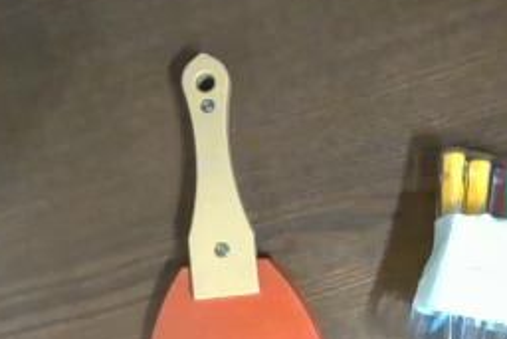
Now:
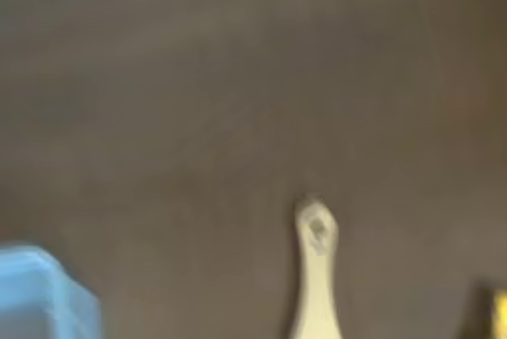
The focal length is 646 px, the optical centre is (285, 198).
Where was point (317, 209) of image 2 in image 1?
[205, 62]
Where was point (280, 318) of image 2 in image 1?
[173, 205]
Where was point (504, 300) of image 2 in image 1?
[453, 157]
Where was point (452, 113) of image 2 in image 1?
out of view
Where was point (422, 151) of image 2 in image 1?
out of view
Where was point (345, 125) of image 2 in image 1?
out of view
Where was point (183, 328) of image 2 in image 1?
[51, 231]
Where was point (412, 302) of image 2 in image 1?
[339, 168]
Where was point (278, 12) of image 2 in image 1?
out of view
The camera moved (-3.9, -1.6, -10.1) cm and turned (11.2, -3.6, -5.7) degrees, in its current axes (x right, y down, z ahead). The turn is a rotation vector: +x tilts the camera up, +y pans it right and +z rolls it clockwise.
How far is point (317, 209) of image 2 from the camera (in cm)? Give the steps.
Same point in image 1: (205, 62)
Lens distortion: small
Without the rotation = (205, 62) rotated by (-11.2, 3.6, 5.7) degrees = (255, 185)
Shift in x = 255 − 317 = -62 px
Pixels from centre = 255 − 285 = -30 px
Depth = (focal length × move right − pixels from centre × move ahead) / shift = (646 × (-3.9) − (-30) × (-10.1)) / (-62) = (-2519.4 − 303) / (-62) = -2822.4 / (-62) = 45.5 cm
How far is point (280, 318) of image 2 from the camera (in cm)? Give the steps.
Same point in image 1: (173, 205)
Lens distortion: small
Without the rotation = (173, 205) rotated by (-11.2, 3.6, 5.7) degrees = (206, 323)
Shift in x = 206 − 280 = -74 px
Pixels from centre = 206 − 285 = -79 px
Depth = (focal length × move right − pixels from centre × move ahead) / shift = (646 × (-3.9) − (-79) × (-10.1)) / (-74) = (-2519.4 − 797.9) / (-74) = -3317.3 / (-74) = 44.8 cm
